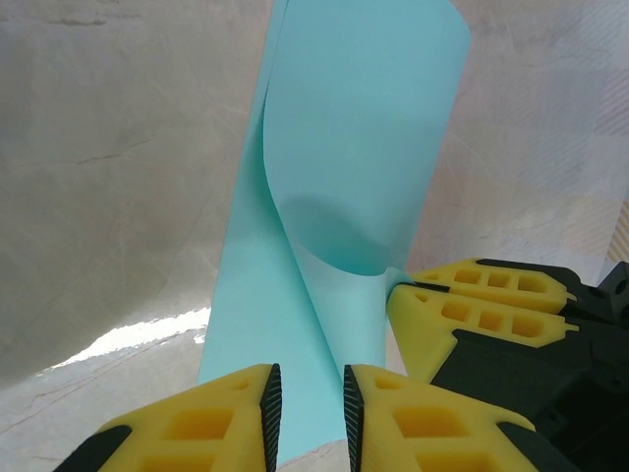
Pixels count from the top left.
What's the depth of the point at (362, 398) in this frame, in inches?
About 2.8 in from the camera.
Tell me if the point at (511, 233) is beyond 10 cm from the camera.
Yes.
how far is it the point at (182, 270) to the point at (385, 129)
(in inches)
Looks like 3.6 in.
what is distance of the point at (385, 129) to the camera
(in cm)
Close to 14.7 cm.
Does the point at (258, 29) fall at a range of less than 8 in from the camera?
Yes.
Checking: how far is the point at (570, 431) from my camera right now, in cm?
It's 12.7 cm away.
